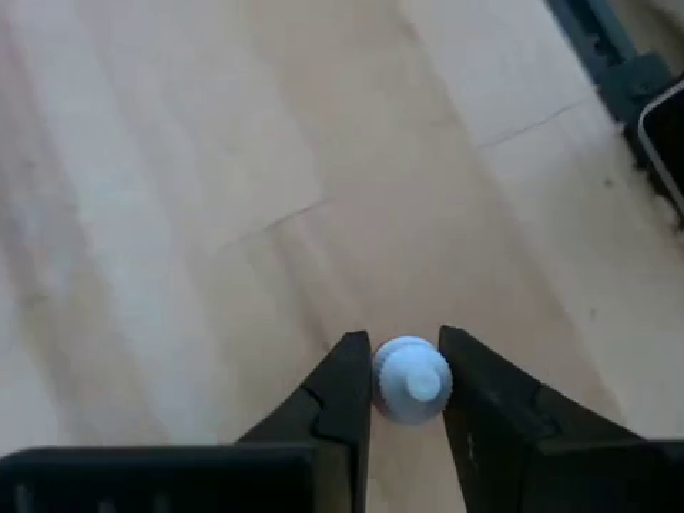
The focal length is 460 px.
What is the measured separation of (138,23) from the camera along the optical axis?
14.7 cm

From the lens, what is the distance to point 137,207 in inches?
5.37

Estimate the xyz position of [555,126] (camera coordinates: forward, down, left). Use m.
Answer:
(0.142, -0.041, -0.066)

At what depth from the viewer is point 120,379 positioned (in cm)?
12.7

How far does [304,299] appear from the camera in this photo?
132 millimetres

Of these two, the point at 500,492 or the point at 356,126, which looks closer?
the point at 500,492

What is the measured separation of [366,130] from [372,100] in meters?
0.01

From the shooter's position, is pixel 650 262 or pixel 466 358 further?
pixel 650 262

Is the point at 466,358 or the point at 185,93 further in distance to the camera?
the point at 185,93

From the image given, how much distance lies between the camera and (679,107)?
117mm

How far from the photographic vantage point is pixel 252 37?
5.77 inches

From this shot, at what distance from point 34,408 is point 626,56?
0.21 meters

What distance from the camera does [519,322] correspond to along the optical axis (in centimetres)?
13.1

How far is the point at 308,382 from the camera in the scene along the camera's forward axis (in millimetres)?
78

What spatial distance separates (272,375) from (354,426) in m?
0.07

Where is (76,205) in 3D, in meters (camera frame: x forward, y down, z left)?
(0.136, -0.015, 0.077)

